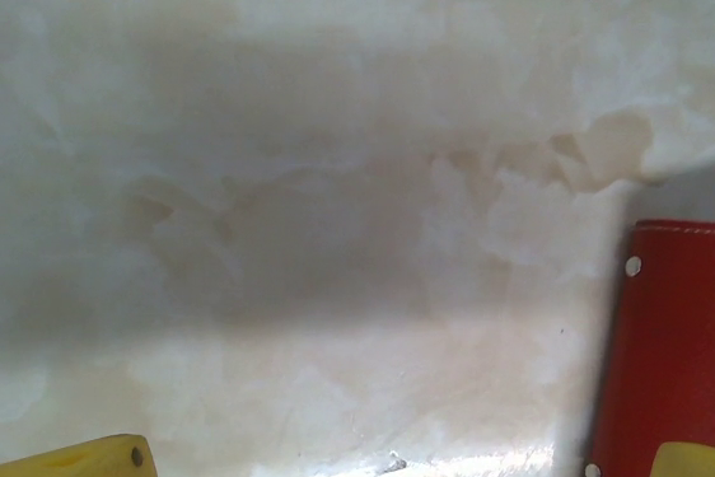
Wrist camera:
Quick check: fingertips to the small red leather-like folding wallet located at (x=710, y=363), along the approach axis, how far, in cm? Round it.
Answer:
6
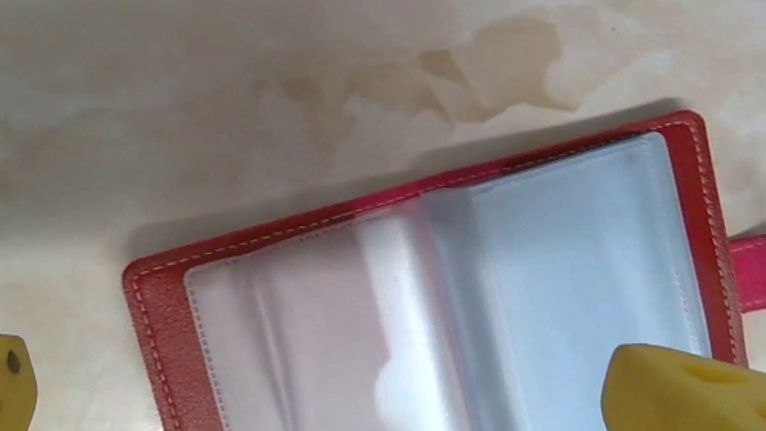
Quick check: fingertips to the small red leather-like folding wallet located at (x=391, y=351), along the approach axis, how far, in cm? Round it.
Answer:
5
